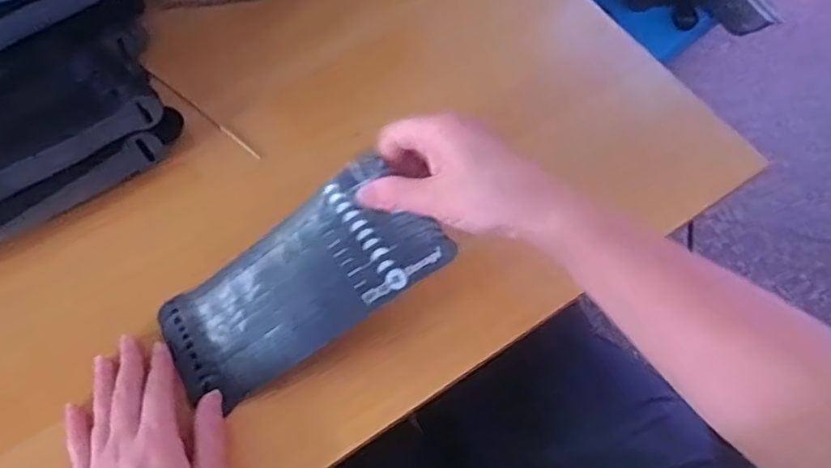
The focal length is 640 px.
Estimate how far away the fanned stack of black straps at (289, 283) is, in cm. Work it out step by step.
Edges: (184, 388), (434, 219)
Actual size ≈ 19.6 cm
Size in the image = √((434 − 184)² + (388 − 219)²) = 302 px
Depth = focal length × actual size ÷ size in the image = 640 × 19.6 ÷ 302 = 41.5 cm
